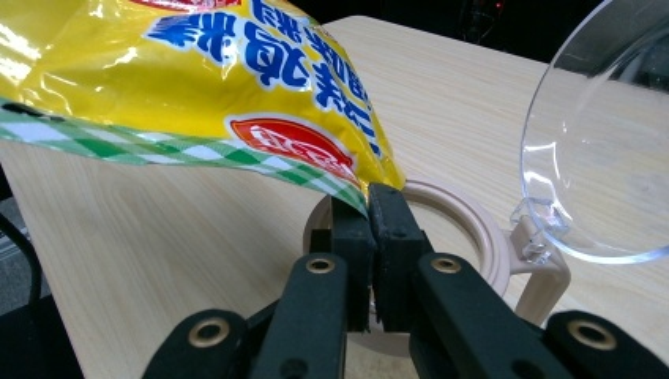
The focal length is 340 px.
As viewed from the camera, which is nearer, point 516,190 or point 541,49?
point 516,190

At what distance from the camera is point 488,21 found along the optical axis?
177.5 cm

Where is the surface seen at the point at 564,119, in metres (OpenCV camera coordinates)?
(0.087, -0.026, 0.129)

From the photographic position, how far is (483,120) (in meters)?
0.374

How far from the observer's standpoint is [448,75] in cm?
46.2

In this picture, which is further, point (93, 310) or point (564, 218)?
point (93, 310)

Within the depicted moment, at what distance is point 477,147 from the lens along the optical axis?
1.105 ft

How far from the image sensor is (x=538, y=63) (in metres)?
0.486

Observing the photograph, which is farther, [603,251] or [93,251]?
[93,251]

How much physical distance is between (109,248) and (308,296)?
25.3 centimetres

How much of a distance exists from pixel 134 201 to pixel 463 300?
0.300 metres

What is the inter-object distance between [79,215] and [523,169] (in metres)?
0.319

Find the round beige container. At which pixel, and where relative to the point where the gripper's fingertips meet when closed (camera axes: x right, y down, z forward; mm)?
(467, 226), offset (47, 9, 31)

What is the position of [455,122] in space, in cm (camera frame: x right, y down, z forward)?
(13.2, -7.2, 37.2)

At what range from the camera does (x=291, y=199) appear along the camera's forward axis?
0.288 meters

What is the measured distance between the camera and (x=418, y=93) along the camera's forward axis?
0.423 metres

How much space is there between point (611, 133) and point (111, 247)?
0.302 m

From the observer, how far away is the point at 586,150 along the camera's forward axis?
4.84 inches
